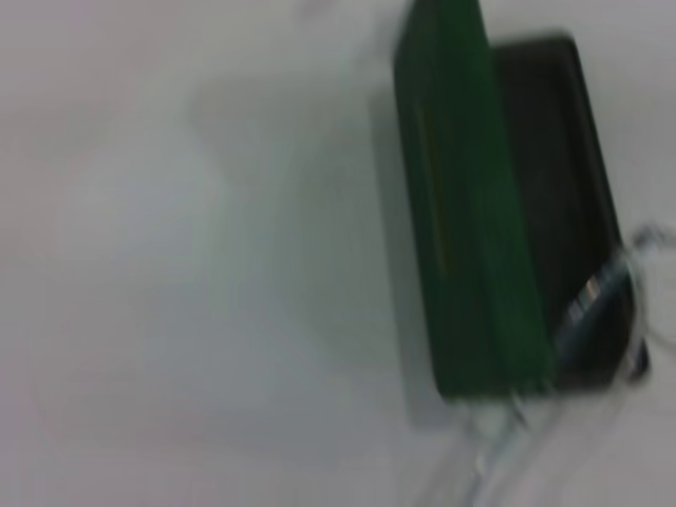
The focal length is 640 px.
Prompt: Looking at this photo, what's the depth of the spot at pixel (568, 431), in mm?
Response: The range from the camera to the spot at pixel (568, 431) is 247 mm.

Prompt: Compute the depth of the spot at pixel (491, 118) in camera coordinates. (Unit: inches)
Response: From where the picture was taken, the spot at pixel (491, 118) is about 8.3 in away.

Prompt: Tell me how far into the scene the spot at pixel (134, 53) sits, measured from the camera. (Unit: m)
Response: The spot at pixel (134, 53) sits 0.335 m from the camera.

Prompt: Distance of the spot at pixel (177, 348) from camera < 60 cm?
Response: Yep.

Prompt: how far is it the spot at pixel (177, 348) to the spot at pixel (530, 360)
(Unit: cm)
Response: Between the spot at pixel (177, 348) and the spot at pixel (530, 360), the distance is 15.8 cm.

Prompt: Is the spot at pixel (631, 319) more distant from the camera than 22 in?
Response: Nope.

